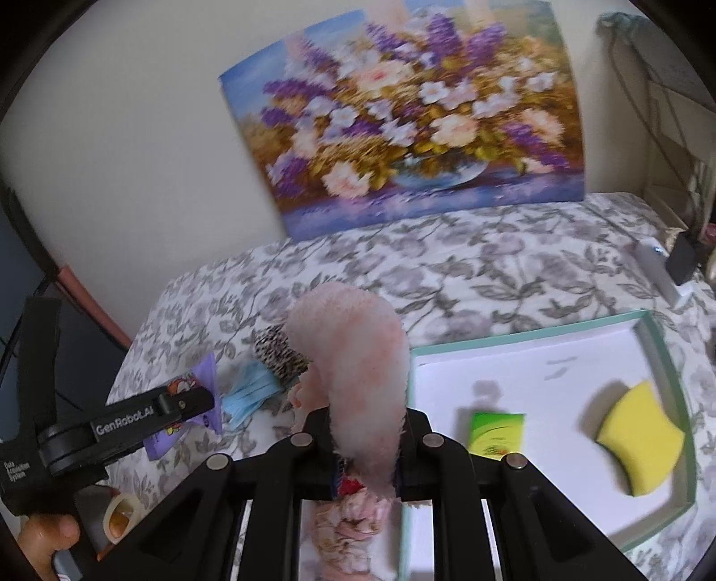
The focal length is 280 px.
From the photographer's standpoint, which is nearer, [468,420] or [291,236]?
[468,420]

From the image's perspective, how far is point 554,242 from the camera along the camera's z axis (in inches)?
12.75

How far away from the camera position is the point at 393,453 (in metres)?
0.079

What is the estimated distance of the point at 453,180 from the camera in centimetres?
41.0

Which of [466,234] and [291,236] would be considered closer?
[466,234]

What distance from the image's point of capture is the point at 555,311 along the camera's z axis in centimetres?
26.8

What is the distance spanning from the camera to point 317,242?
51.8 cm

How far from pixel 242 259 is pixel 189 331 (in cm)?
21.0

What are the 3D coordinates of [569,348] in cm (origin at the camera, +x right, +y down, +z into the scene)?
(22.1, 3.6, 23.2)

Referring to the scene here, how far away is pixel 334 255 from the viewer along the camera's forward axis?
0.471 metres

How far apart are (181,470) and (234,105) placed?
61.1 cm

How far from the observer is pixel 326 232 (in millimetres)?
521

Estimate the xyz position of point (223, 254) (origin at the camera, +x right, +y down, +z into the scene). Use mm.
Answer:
(-364, -160, 647)

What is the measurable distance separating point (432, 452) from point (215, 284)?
62.3cm

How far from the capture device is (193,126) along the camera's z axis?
399mm

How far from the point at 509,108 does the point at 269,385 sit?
539mm

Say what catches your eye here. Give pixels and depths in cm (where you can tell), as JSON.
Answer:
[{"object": "painting", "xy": [416, 148], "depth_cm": 38.4}, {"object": "pink cloth", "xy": [358, 358]}]

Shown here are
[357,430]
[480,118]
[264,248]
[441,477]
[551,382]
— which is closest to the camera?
[441,477]
